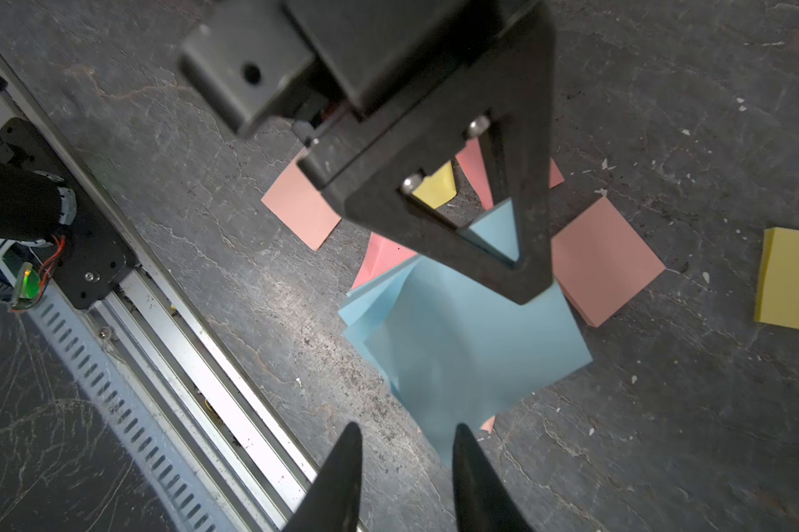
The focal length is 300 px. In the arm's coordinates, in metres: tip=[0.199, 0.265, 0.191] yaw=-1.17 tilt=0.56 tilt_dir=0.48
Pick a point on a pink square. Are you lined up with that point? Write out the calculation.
Pink square: at (608, 264)
Where the gripper would land: (423, 345)
Gap right in the picture ~ 0.164 m
Gap up in the picture ~ 0.069 m
Picture right, in the arm's axes = (cos(yaw), sin(yaw)) = (cos(-1.17), sin(-1.17)) = (0.390, -0.921)
Picture up, in the arm's axes = (-sin(yaw), cos(yaw)) = (0.921, 0.390)
Move = gap right * picture right + gap up * picture up = 0.164 * (0.390, -0.921) + 0.069 * (0.921, 0.390) = (0.128, -0.124) m
Target = tip + move = (0.199, 0.265) + (0.128, -0.124) = (0.327, 0.141) m
Length of the move = sqrt(0.128**2 + (-0.124)**2) = 0.178 m
Lined up (within 0.02 m)? 0.178 >= 0.02, so no
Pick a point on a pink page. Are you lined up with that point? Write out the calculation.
Pink page: at (294, 200)
Where the gripper would land: (423, 345)
Gap right in the picture ~ -0.126 m
Gap up in the picture ~ 0.129 m
Picture right, in the arm's axes = (cos(yaw), sin(yaw)) = (cos(-1.17), sin(-1.17)) = (0.390, -0.921)
Picture up, in the arm's axes = (-sin(yaw), cos(yaw)) = (0.921, 0.390)
Move = gap right * picture right + gap up * picture up = -0.126 * (0.390, -0.921) + 0.129 * (0.921, 0.390) = (0.070, 0.166) m
Target = tip + move = (0.199, 0.265) + (0.070, 0.166) = (0.269, 0.431) m
Length of the move = sqrt(0.070**2 + 0.166**2) = 0.180 m
Lined up (within 0.02 m)? 0.180 >= 0.02, so no
